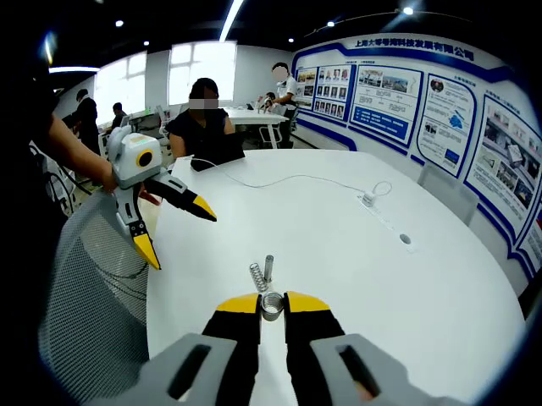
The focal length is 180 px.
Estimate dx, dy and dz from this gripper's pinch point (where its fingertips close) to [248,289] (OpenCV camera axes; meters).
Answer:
(-0.045, 0.066, 0.138)

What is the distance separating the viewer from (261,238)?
362mm

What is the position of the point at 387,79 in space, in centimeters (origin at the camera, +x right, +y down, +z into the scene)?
(151.2, -173.4, 153.7)

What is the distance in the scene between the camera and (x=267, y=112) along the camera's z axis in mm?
2513

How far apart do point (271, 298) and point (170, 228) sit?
33.2cm

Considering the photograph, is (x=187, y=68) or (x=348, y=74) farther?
(x=187, y=68)

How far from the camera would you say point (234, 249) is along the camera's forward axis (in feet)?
1.085

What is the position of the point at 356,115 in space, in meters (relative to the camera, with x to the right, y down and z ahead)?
(1.293, -1.488, 2.320)

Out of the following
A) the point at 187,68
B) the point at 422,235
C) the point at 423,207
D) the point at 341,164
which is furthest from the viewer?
the point at 187,68

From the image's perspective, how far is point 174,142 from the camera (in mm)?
864

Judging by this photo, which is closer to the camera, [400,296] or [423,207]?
[400,296]

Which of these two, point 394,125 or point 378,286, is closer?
point 378,286

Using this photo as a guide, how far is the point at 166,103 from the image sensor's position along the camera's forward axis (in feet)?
10.323

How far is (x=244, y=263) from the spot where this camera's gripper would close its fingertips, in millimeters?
193

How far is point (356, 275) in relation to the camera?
298mm

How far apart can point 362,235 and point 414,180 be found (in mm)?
2017

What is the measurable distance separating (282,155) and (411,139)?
1893mm

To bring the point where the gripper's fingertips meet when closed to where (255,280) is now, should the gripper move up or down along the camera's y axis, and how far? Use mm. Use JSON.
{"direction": "down", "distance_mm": 55}

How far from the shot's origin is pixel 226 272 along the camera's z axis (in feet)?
0.933

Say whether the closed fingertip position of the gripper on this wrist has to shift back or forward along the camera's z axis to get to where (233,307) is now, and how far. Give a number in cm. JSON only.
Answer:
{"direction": "back", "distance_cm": 4.5}

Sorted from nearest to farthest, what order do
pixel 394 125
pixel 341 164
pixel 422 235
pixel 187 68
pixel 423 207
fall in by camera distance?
pixel 422 235
pixel 423 207
pixel 341 164
pixel 394 125
pixel 187 68

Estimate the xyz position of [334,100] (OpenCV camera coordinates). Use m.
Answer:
(1.084, -1.982, 2.660)

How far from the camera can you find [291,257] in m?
0.327

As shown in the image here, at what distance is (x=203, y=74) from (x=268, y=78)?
1.629 meters

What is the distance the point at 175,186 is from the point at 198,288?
0.168 meters

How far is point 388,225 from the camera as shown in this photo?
43.2 centimetres

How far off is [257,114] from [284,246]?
2331 mm
